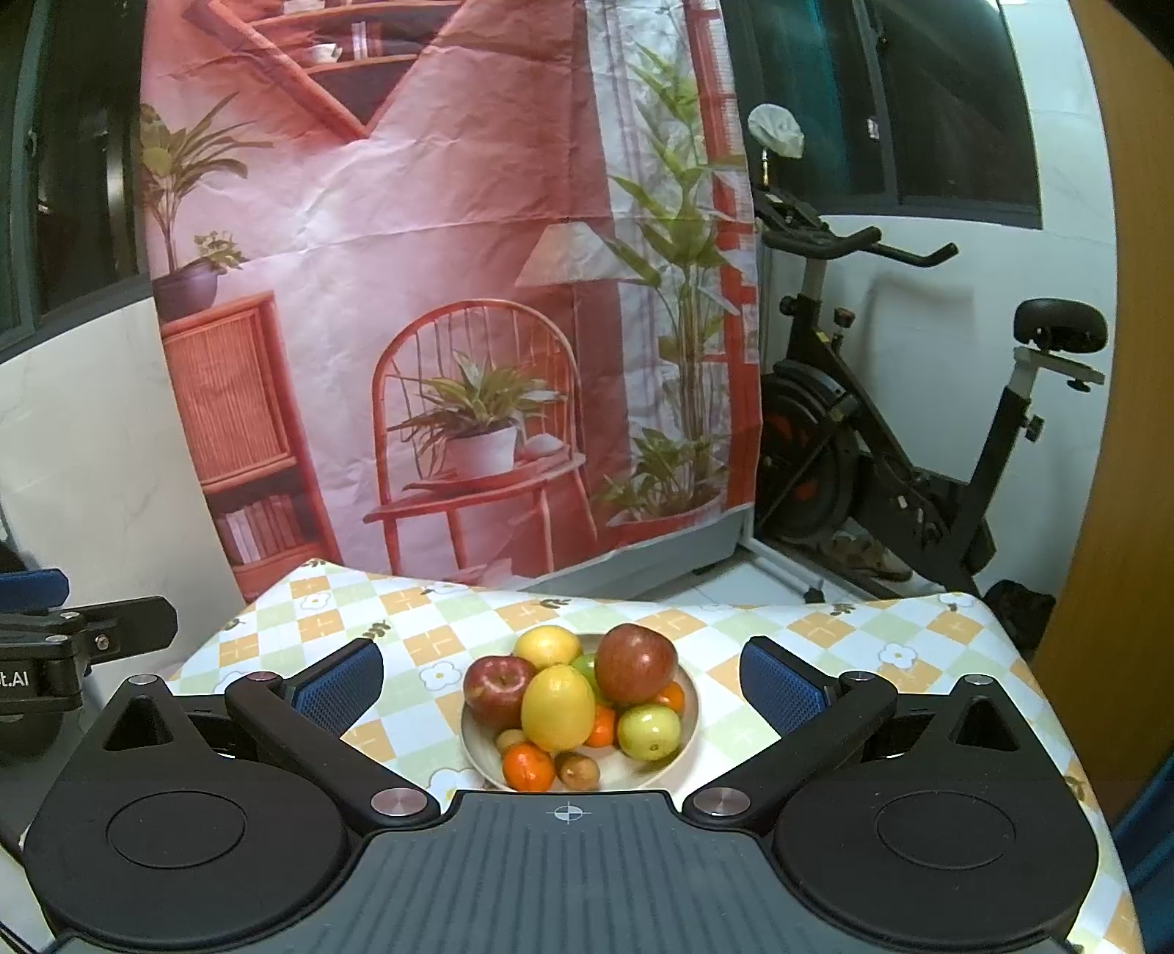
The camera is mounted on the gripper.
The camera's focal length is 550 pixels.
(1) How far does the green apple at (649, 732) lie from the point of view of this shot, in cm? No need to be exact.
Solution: 37
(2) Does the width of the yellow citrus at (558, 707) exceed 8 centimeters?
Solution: No.
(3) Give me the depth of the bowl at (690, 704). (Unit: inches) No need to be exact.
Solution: 16
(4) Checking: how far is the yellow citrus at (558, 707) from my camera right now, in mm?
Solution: 365
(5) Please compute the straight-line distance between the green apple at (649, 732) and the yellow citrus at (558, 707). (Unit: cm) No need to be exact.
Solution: 7
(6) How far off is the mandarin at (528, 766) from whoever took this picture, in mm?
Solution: 357
